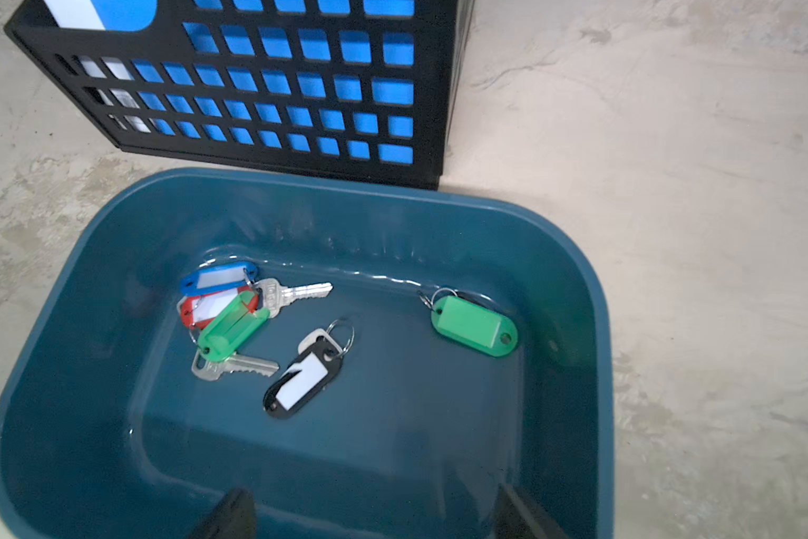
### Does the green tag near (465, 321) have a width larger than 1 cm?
yes

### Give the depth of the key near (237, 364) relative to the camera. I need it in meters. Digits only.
0.216

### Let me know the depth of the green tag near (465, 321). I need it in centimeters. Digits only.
20.5

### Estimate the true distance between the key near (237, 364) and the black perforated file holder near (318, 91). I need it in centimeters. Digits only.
15.4

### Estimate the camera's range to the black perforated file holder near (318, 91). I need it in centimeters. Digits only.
19.9

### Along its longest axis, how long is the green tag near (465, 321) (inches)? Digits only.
2.0

